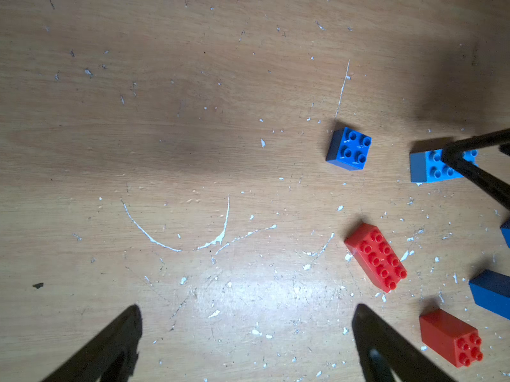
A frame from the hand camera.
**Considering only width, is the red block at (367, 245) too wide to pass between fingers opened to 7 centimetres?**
no

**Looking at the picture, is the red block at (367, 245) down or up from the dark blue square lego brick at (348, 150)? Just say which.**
down

